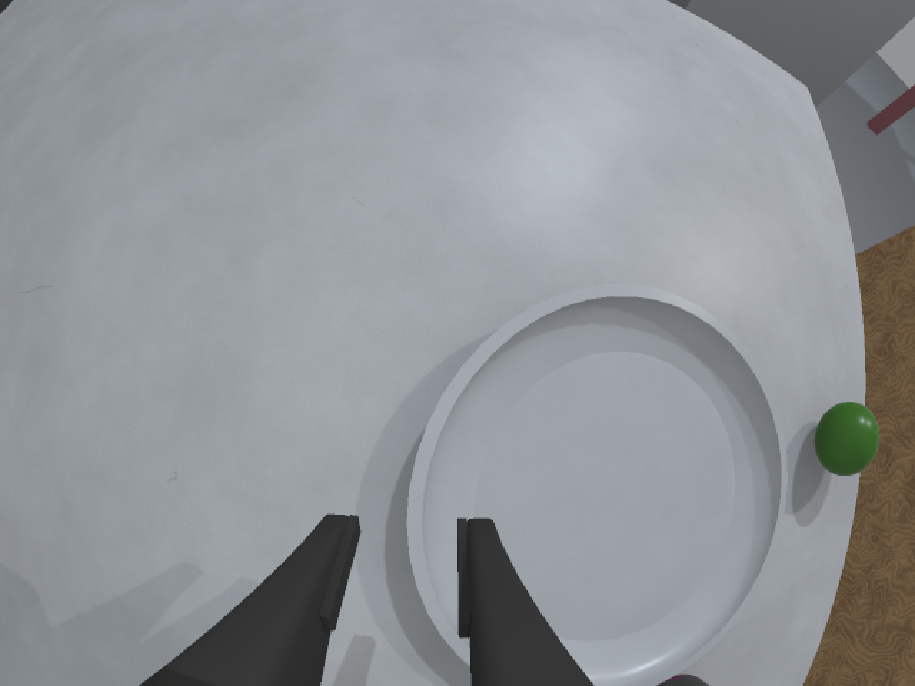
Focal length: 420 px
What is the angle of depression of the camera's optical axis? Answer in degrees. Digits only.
76
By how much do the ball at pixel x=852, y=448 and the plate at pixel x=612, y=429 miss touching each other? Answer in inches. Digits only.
1.4
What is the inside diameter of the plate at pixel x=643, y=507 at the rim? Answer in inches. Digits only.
6.2
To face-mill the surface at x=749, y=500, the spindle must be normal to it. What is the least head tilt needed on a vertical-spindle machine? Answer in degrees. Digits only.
23
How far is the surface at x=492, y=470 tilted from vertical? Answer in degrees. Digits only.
90
